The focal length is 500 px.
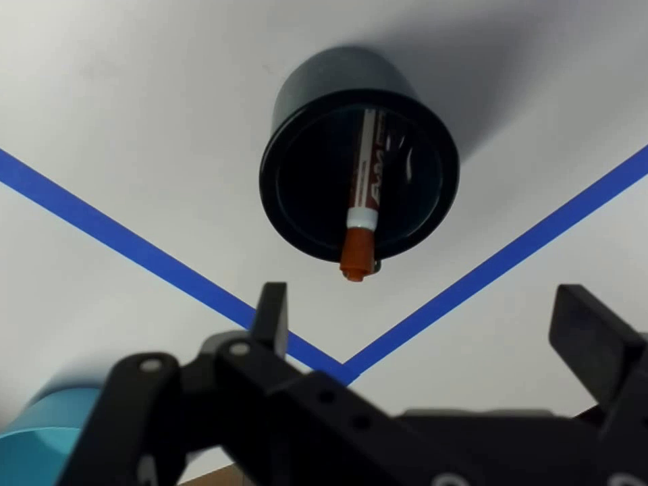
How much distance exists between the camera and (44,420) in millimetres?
405

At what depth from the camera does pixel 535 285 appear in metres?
0.419

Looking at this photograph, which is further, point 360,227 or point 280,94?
point 280,94

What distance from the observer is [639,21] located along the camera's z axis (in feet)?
0.998

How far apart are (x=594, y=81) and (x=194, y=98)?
0.260 m

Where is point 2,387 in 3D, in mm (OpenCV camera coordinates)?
(-302, 135, 465)

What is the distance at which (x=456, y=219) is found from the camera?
1.242ft

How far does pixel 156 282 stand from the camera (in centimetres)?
40.4

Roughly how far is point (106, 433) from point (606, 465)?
0.268 ft

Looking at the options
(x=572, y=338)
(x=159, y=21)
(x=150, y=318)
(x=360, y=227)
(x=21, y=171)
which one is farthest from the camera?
(x=150, y=318)

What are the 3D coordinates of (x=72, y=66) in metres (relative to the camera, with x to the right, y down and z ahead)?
(-0.154, -0.108, 0.303)

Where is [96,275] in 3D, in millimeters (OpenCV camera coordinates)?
(-182, 26, 396)

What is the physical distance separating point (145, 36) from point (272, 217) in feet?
0.457

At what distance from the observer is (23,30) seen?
11.42 inches

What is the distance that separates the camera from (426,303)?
0.426 metres

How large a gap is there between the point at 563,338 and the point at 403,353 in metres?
0.319

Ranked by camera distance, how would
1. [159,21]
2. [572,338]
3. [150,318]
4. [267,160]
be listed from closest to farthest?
[572,338] → [267,160] → [159,21] → [150,318]

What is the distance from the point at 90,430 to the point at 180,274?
0.320 metres

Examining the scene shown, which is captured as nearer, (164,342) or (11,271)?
(11,271)

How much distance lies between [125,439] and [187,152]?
0.912ft

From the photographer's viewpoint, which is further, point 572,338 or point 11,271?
point 11,271

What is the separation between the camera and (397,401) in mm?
504

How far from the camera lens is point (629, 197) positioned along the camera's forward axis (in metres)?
0.375
